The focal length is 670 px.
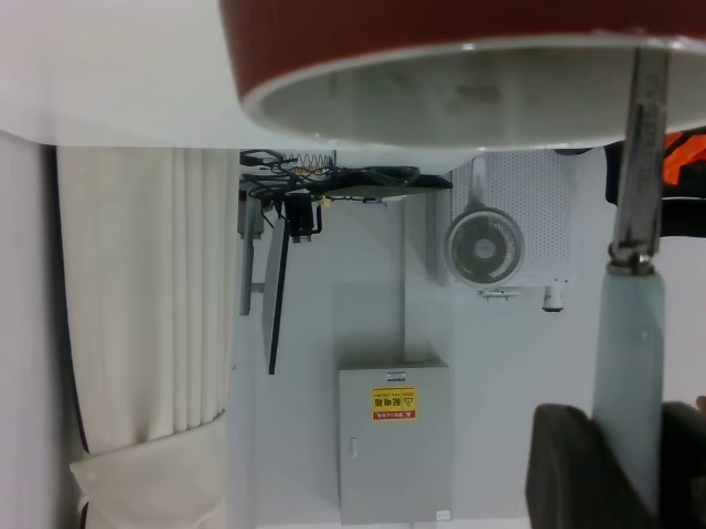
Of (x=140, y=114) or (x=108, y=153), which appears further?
(x=108, y=153)

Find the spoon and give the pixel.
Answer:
(629, 375)

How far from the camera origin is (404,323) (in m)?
3.203

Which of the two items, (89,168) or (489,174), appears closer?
(89,168)

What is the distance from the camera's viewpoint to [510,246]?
104.50 inches

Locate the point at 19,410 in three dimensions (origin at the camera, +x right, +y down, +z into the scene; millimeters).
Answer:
(-312, 134, 645)

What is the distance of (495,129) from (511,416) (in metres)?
3.249

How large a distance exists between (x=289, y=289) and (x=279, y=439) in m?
0.730

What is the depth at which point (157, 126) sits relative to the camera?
57.5 cm

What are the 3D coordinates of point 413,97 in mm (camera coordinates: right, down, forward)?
(14, -38, 147)

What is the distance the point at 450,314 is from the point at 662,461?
10.215ft

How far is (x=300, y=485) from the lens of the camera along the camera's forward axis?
326.2cm

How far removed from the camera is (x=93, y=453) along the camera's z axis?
719 mm

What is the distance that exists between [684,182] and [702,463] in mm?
2836

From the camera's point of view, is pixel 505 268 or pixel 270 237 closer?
pixel 270 237

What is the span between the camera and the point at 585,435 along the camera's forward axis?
0.109m

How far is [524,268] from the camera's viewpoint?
2.846 metres

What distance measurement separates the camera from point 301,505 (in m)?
3.270
